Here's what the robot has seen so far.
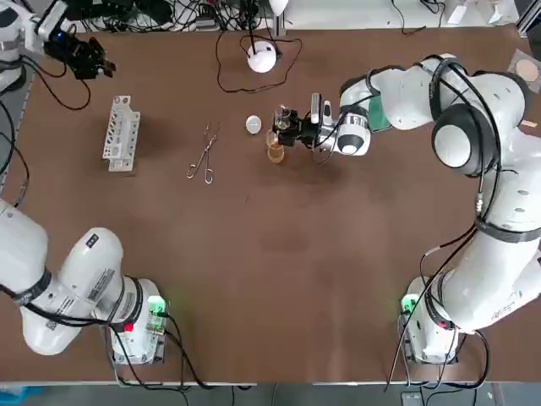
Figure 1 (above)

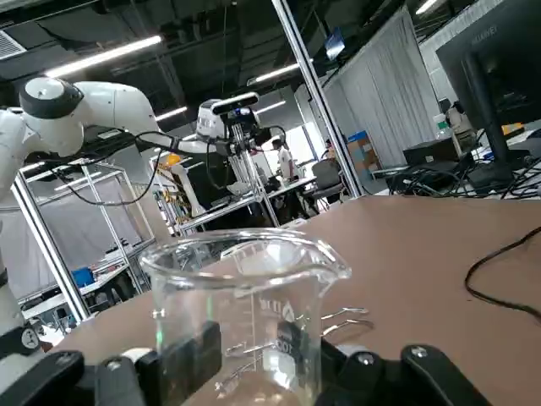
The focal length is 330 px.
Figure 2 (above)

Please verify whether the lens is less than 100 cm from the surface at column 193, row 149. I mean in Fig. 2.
Yes
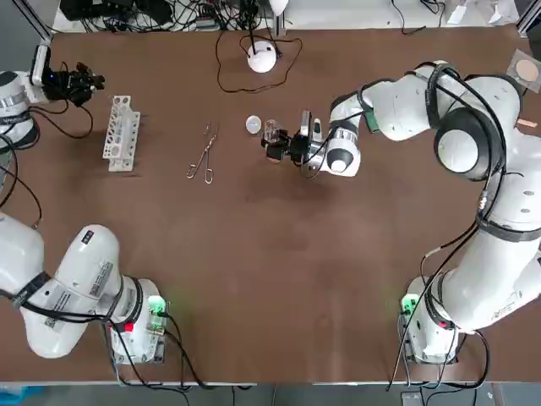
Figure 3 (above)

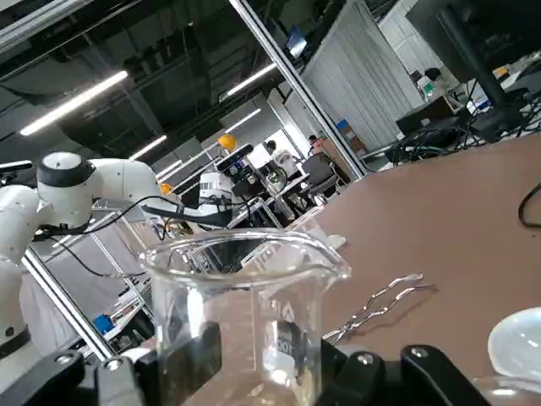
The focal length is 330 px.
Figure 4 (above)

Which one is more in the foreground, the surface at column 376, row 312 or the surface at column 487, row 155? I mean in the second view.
The surface at column 376, row 312
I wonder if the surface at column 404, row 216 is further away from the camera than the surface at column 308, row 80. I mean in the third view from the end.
No
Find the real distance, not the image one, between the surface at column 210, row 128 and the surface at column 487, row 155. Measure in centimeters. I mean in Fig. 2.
84.3 cm
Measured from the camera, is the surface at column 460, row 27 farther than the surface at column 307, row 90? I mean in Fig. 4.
No
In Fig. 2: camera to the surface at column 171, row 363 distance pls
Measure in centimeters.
10.2 cm
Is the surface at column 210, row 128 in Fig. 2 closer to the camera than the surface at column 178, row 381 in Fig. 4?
No
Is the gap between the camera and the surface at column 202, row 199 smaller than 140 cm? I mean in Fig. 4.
Yes
